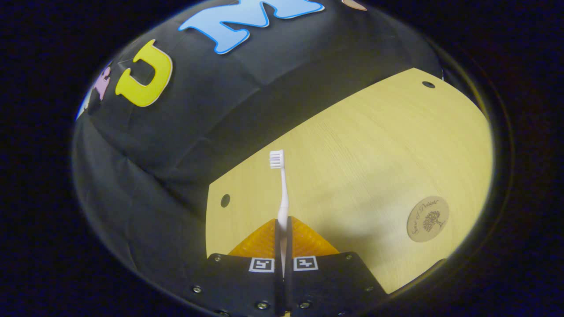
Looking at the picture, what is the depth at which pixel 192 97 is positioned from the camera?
37.8cm

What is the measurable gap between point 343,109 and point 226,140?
1.517 ft

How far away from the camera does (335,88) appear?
1.423 ft

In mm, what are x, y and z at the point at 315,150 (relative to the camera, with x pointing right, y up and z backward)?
(92, 37, -393)

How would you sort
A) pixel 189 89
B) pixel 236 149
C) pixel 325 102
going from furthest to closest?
1. pixel 236 149
2. pixel 325 102
3. pixel 189 89

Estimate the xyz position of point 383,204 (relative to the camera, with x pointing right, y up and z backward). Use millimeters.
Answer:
(187, -90, -204)

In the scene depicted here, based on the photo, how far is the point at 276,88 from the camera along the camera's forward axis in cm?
41.5

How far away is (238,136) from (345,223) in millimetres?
488

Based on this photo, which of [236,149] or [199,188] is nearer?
[236,149]

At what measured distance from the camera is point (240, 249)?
0.285 feet

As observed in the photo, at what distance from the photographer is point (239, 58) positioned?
0.311 m

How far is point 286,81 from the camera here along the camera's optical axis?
1.304 ft

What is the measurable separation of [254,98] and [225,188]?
42.5 centimetres

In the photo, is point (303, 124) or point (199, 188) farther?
point (199, 188)

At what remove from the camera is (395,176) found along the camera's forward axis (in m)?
0.215

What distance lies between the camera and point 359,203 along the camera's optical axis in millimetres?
235

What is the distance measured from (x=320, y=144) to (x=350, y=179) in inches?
6.15

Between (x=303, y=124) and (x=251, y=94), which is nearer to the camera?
(x=251, y=94)

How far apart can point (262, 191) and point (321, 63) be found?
523 mm

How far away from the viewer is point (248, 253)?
0.082 metres

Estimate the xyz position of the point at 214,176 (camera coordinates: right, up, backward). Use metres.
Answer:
(-0.348, -0.083, -0.655)

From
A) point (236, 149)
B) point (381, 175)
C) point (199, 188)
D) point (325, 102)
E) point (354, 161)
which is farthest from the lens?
point (199, 188)

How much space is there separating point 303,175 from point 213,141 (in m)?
0.397
